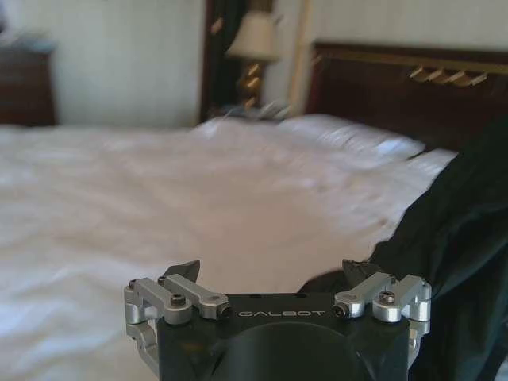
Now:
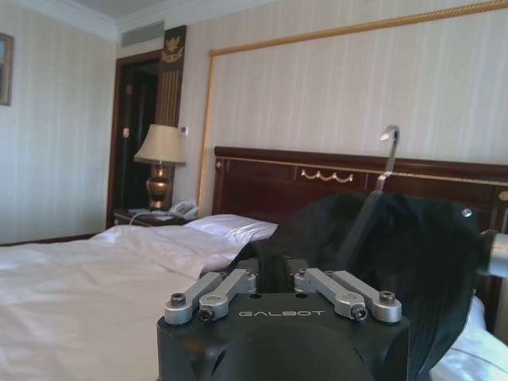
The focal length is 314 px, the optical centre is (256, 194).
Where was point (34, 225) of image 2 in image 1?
[137, 118]
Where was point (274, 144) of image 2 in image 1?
[383, 38]
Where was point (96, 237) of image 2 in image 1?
[196, 129]
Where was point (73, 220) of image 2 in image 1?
[168, 116]
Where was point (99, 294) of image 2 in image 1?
[209, 176]
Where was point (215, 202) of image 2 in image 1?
[309, 101]
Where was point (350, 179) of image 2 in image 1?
[474, 82]
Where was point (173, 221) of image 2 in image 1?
[265, 120]
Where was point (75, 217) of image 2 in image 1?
[170, 113]
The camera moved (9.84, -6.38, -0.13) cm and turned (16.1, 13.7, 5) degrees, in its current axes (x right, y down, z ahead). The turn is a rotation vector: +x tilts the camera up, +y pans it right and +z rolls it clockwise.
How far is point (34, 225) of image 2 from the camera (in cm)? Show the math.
Same point in image 1: (137, 118)
Lens distortion: small
Corrected for the turn = (137, 118) rotated by (-16.1, -13.7, -5) degrees = (42, 219)
Parallax in x = 42 − 34 = 8 px, too small to triangulate
Depth ≈ 312.1 cm
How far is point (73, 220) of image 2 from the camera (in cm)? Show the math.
Same point in image 1: (168, 116)
Lens distortion: small
Corrected for the turn = (168, 116) rotated by (-16.1, -13.7, -5) degrees = (80, 215)
Parallax in x = 80 − 73 = 7 px, too small to triangulate
Depth ≈ 341.3 cm
